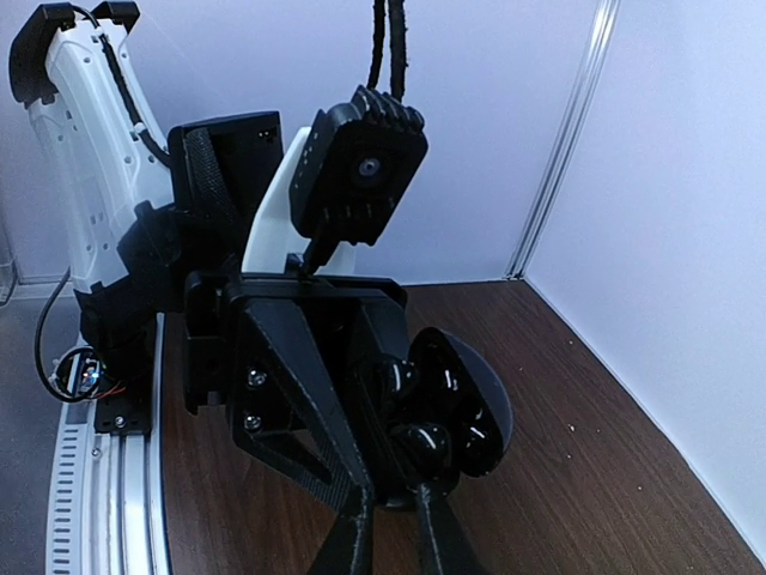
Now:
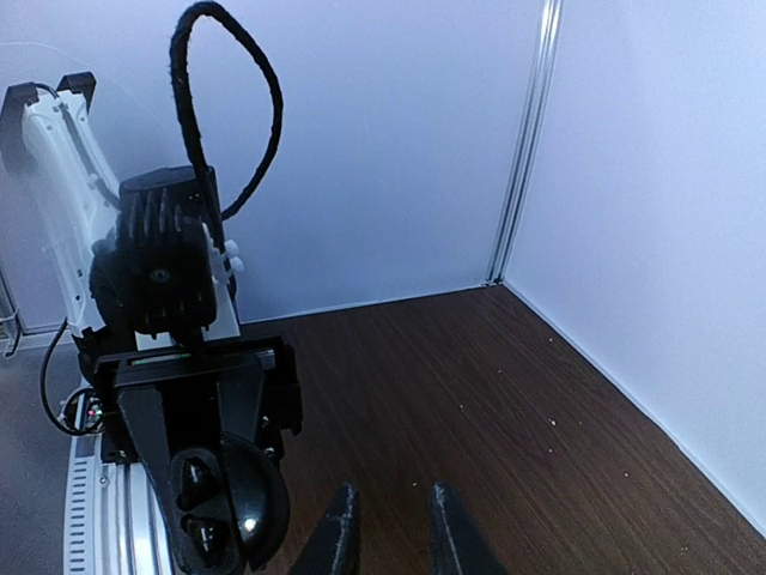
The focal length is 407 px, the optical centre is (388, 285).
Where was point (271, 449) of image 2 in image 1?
moved
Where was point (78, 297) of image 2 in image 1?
[89, 247]
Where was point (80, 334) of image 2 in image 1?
[88, 289]
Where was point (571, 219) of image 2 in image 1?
[604, 223]
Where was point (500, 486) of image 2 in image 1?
[520, 490]
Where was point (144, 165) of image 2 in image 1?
[170, 113]
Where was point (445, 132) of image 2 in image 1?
[489, 117]
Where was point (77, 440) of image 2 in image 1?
[68, 405]
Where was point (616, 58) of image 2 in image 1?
[669, 67]
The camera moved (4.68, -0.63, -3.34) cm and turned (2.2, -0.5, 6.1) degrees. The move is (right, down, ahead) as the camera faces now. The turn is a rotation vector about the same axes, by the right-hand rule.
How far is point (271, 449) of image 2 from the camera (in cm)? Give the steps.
In image 1: it moved, so can't triangulate
Depth by eye ~ 18.3 cm
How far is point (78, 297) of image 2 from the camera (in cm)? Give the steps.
In image 1: (89, 247)
Lens distortion: too large to triangulate
Depth by eye ~ 34.5 cm
